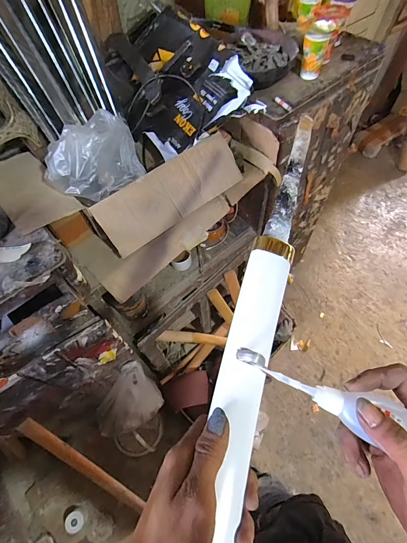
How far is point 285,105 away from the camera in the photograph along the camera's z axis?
2.083 feet

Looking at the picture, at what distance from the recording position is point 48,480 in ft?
3.73

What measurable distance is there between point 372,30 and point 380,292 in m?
1.29

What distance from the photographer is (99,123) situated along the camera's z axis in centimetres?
53.7

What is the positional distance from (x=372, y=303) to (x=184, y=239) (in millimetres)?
1282

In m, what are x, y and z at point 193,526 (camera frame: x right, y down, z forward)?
(-0.006, 0.146, 0.170)

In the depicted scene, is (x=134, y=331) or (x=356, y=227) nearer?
(x=134, y=331)

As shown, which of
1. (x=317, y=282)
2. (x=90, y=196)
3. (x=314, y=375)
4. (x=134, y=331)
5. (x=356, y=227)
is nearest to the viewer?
(x=90, y=196)

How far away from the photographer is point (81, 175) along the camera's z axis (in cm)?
50.8

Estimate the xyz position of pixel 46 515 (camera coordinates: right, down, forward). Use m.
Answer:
(-0.577, 0.898, 1.093)

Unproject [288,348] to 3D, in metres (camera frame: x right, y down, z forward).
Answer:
(0.395, 0.362, 1.389)

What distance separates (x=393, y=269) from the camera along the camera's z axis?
63.83 inches

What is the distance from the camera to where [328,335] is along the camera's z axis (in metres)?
1.45

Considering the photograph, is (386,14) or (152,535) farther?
(386,14)

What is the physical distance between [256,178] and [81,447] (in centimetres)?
113.0

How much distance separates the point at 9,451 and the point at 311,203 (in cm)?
144.0

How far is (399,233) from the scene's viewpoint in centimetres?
173.2

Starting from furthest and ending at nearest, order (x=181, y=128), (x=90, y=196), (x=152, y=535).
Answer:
(x=181, y=128), (x=90, y=196), (x=152, y=535)

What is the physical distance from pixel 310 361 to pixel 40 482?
1.21 m

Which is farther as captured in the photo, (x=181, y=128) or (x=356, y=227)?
(x=356, y=227)

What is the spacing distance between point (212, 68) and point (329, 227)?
1.30 meters

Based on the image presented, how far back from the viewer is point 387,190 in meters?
1.88

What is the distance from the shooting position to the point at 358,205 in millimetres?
1826
